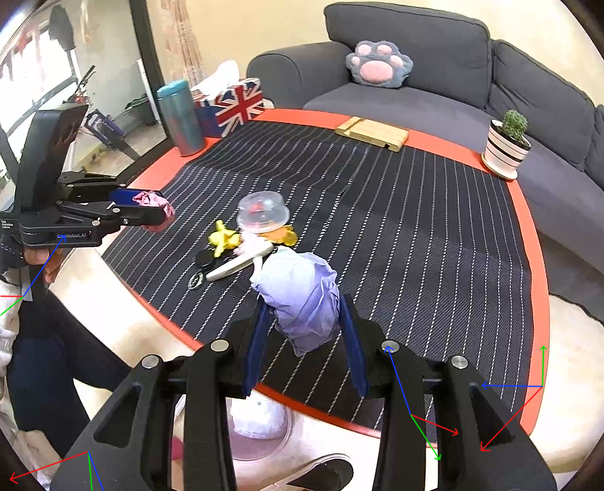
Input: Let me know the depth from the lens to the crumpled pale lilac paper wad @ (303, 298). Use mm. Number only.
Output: 109
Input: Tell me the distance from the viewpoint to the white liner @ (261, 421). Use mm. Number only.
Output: 467
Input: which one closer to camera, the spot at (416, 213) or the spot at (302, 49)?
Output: spot at (416, 213)
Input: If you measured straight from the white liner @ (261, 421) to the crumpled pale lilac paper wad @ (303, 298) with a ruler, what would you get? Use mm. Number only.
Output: 560
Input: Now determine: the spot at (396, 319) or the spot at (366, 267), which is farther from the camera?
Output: spot at (366, 267)
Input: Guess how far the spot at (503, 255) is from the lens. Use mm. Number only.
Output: 219
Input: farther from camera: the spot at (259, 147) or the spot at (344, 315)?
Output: spot at (259, 147)
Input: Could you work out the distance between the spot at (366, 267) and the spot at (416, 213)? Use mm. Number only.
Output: 107
